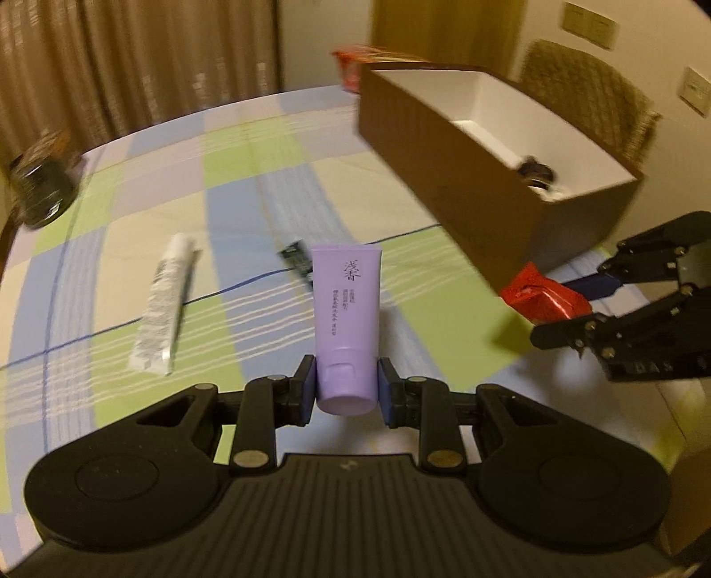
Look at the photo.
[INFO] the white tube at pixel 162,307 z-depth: 25.8 cm
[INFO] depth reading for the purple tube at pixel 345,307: 15.7 cm
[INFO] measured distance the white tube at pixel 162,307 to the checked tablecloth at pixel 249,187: 19.8 cm
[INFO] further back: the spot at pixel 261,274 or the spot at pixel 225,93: the spot at pixel 225,93
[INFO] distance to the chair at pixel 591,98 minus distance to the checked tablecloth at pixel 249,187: 16.0 cm
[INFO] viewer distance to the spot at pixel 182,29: 93.1 cm
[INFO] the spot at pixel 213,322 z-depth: 27.5 cm
